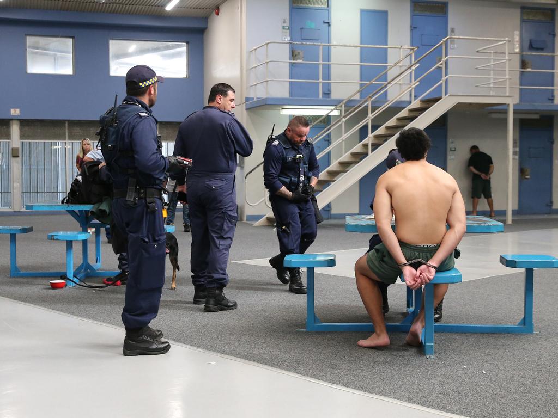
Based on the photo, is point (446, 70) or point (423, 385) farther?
point (446, 70)

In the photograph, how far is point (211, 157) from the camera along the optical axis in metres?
5.39

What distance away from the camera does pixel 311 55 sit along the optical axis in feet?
47.7

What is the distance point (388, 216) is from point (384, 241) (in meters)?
0.15

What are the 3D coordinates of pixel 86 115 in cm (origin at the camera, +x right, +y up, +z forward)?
(-467, 229, 1666)

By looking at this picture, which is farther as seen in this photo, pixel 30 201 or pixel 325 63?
pixel 30 201

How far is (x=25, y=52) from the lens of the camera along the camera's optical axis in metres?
16.3

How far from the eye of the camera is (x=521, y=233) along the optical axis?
11.6m

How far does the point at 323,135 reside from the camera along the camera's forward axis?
13.5 m

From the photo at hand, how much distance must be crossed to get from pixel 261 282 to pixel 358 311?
164cm

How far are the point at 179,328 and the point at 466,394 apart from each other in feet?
7.08

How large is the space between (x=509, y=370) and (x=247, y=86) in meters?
11.2

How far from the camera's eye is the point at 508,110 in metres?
13.7

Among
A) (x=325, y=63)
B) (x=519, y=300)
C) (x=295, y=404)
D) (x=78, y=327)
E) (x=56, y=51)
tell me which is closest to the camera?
(x=295, y=404)

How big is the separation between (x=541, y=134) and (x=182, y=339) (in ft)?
45.9

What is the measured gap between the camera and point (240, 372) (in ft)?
12.2

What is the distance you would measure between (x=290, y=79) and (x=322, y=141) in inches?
59.4

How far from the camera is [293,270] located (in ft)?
20.2

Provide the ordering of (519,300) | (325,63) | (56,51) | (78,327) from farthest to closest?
1. (56,51)
2. (325,63)
3. (519,300)
4. (78,327)

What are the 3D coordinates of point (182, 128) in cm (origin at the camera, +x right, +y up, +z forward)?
(-77, 65, 551)

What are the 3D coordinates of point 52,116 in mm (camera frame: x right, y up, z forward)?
(-5448, 2236, 16484)

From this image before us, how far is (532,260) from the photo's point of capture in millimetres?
4445

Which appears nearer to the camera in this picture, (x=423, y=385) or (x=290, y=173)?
(x=423, y=385)
